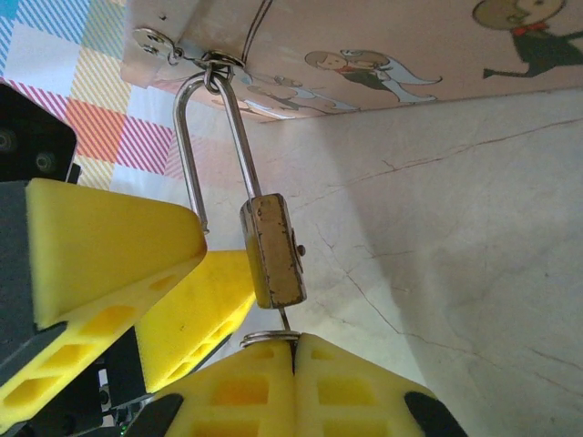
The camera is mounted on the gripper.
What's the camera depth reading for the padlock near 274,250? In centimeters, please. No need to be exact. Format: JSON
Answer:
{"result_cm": 9}
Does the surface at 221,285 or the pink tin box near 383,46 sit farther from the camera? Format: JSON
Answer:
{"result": "surface at 221,285"}
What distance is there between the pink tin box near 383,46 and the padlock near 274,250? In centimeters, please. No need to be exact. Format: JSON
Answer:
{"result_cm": 5}
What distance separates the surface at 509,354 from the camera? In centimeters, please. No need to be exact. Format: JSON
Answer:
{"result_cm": 8}
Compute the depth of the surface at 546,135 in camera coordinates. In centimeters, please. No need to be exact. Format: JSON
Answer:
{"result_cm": 8}
